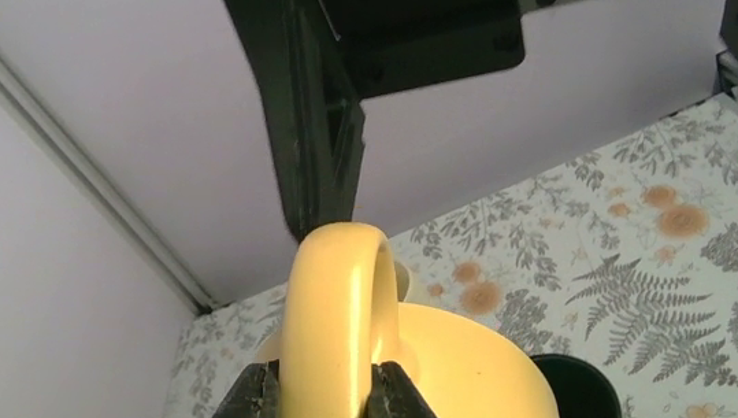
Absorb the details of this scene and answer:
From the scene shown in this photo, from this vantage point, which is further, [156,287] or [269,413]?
[156,287]

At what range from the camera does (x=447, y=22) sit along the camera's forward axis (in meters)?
0.17

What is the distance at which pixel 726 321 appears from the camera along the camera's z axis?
48.8 cm

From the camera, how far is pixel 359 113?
0.18m

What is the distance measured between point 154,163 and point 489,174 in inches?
16.92

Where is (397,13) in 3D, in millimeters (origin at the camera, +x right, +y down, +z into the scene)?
(8, -56, 169)

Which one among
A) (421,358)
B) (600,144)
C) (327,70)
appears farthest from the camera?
(600,144)

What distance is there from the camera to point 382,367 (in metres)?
0.09

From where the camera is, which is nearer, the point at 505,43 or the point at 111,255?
the point at 505,43

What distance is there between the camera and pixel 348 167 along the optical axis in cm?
15.1

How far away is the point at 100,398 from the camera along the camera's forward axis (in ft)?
1.99

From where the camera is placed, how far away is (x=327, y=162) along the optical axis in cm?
13.4

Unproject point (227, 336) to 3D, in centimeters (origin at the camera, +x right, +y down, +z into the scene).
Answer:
(-18.0, 16.1, 74.4)

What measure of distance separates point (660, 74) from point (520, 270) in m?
0.31

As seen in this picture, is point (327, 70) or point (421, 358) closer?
point (421, 358)

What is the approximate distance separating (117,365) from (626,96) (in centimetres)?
67.5

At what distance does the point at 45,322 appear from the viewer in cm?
57.2

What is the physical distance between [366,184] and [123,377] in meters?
0.37

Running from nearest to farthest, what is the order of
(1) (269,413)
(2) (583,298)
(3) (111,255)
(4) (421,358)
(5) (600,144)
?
1. (1) (269,413)
2. (4) (421,358)
3. (2) (583,298)
4. (3) (111,255)
5. (5) (600,144)

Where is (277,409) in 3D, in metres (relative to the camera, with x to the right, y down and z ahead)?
(-0.012, 0.026, 0.078)

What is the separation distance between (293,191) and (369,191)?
65.8cm

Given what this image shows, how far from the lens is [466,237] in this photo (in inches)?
26.97

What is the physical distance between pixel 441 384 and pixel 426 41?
9.6cm
